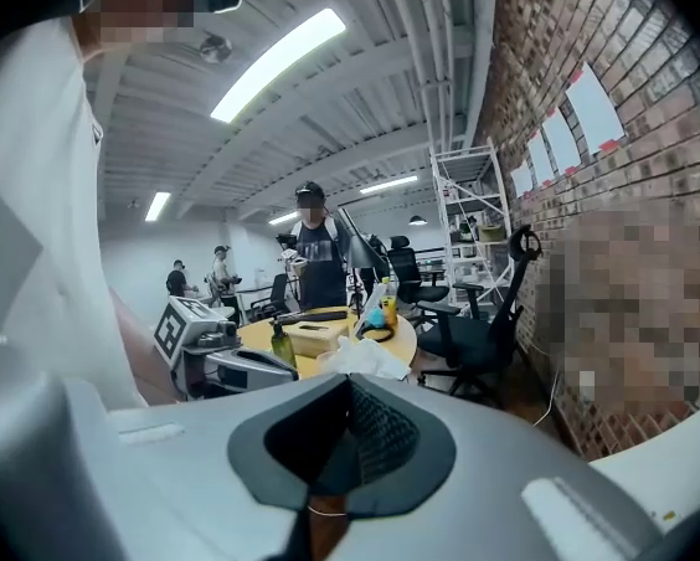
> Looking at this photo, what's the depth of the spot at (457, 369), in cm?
Close to 119.4 cm.
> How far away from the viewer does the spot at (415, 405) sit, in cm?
Somewhere near 6.3 cm.
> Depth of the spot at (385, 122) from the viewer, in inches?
Estimated at 92.9 in.
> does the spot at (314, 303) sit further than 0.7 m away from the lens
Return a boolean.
true
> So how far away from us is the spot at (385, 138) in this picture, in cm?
Looks like 269.5 cm.
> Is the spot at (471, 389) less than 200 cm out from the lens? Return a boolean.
true
